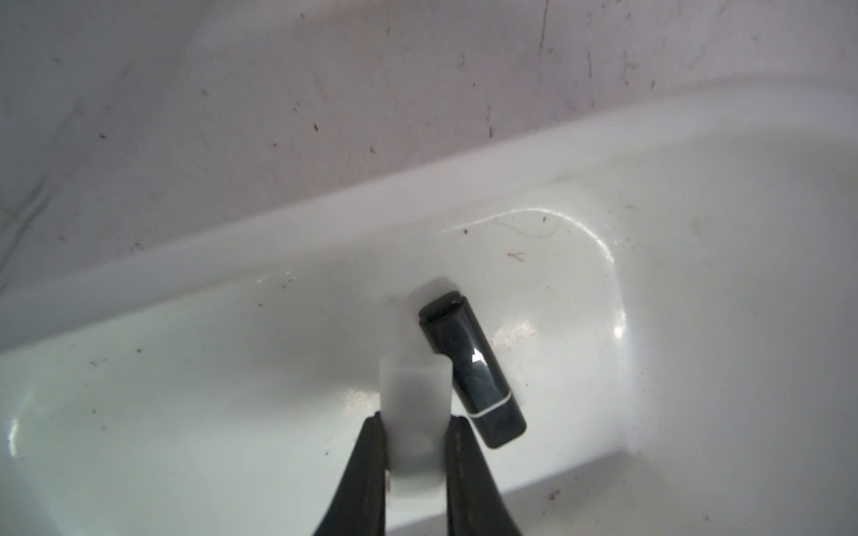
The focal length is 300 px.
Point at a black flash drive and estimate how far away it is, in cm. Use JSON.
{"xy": [472, 371], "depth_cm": 10.2}
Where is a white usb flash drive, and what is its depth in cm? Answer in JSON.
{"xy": [414, 385], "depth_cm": 8.7}
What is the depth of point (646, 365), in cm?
11.7
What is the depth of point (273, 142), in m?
0.093
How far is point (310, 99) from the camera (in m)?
0.091
